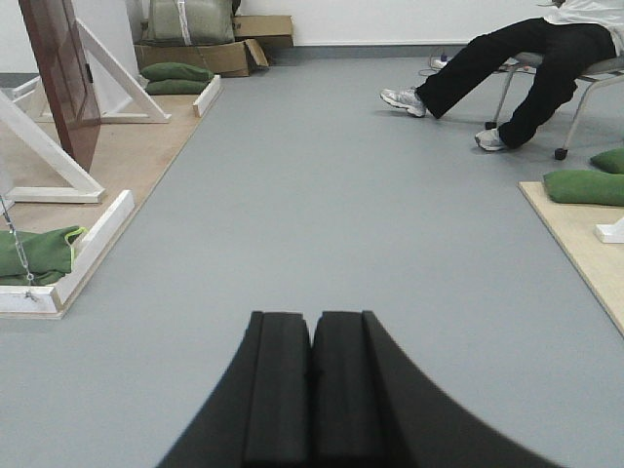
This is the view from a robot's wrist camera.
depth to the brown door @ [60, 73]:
204 cm
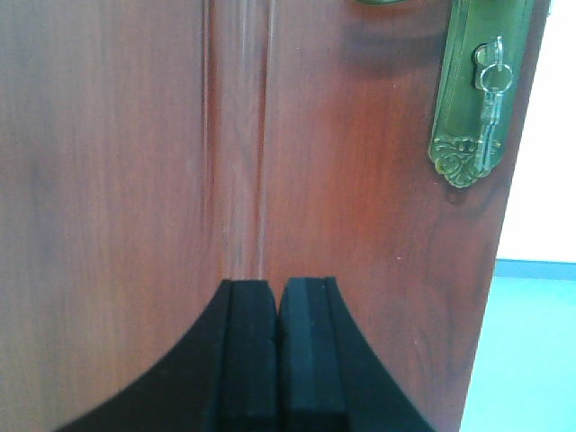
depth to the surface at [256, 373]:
8 cm
